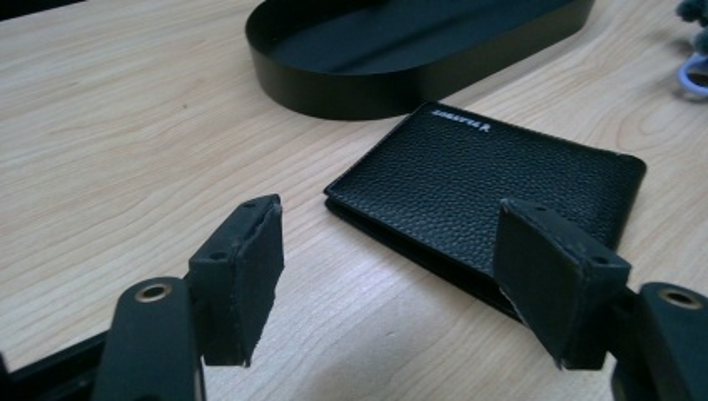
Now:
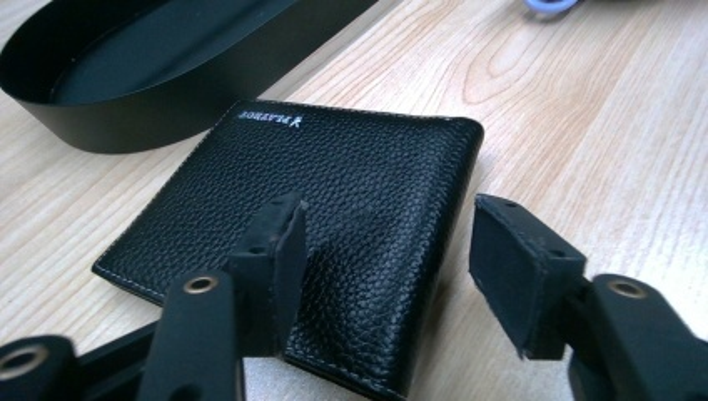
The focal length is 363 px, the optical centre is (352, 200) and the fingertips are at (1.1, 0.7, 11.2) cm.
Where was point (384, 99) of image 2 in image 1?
[547, 130]
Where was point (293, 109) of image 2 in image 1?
[479, 118]
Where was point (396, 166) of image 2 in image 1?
[575, 177]
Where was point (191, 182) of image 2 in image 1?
[400, 150]
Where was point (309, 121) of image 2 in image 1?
[496, 129]
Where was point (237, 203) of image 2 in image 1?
[444, 172]
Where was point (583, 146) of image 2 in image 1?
out of view
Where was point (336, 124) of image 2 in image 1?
[520, 136]
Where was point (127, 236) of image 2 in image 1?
[350, 176]
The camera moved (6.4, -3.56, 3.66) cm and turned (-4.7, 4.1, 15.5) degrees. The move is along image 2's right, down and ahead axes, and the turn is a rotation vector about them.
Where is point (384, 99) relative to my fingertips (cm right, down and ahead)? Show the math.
Match in image 1: (547, 130)
Lens distortion: small
Corrected for the turn = (547, 130) rotated by (4.7, -4.1, -15.5) degrees = (490, 56)
Disparity in x = 490 - 384 = 106 px
Pixels from centre = 490 - 352 = 138 px
Depth = (focal length × move right - pixels from centre × move ahead) / disparity = (363 × 6.4 - 138 × 3.66) / 106 = (2323.2 - 505.08) / 106 = 1818.12 / 106 = 17.2 cm
Right of the camera = (x - centre x) × depth / focal length = (384 - 352) × 17.2 / 363 = 1.5 cm
Down from the camera = (y - centre y) × depth / focal length = (99 - 200) × 17.2 / 363 = -4.8 cm
From the fingertips = (right, down, depth) - fingertips = (1.5, -4.8, 17.2) - (1.1, 0.7, 11.2) = (0.4, -5.5, 6.0) cm
Between the fingers? no
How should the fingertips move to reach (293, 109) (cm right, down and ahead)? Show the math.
Match in image 1: (479, 118)
Lens distortion: small
Corrected for the turn = (479, 118) rotated by (4.7, -4.1, -15.5) degrees = (423, 60)
Disparity in x = 423 - 293 = 130 px
Pixels from centre = 423 - 352 = 71 px
Depth = (focal length × move right - pixels from centre × move ahead) / disparity = (363 × 6.4 - 71 × 3.66) / 130 = (2323.2 - 259.86) / 130 = 2063.34 / 130 = 15.9 cm
Right of the camera = (x - centre x) × depth / focal length = (293 - 352) × 15.9 / 363 = -2.6 cm
Down from the camera = (y - centre y) × depth / focal length = (109 - 200) × 15.9 / 363 = -4.0 cm
From the fingertips = (right, down, depth) - fingertips = (-2.6, -4.0, 15.9) - (1.1, 0.7, 11.2) = (-3.7, -4.7, 4.7) cm
Between the fingers? no
